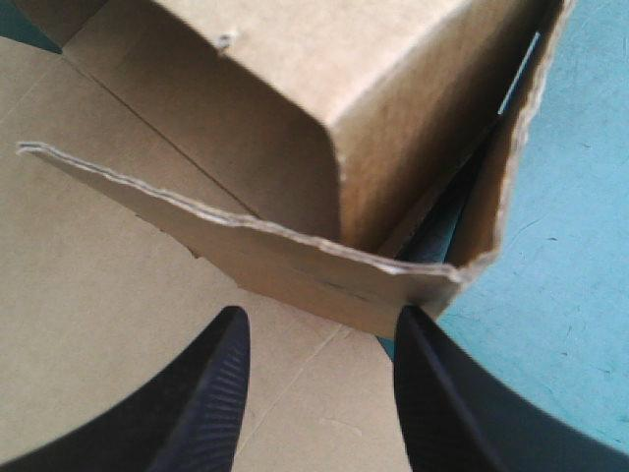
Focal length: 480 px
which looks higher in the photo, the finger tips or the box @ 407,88 the box @ 407,88
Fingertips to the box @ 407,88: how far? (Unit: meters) around 0.065m
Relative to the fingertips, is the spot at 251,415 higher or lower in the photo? lower
